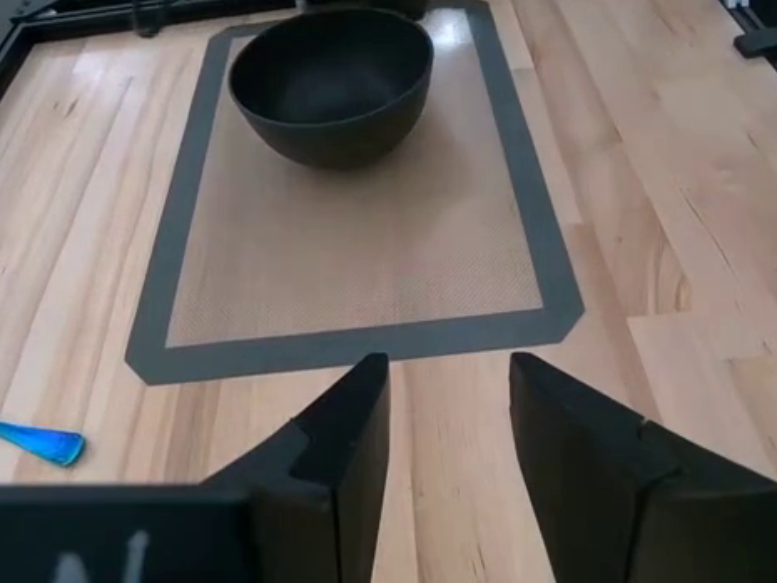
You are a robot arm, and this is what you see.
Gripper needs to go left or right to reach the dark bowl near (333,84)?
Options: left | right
left

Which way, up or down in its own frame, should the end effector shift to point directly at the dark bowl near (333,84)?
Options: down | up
up

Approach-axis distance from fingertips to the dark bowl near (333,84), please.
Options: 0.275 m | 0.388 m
0.388 m

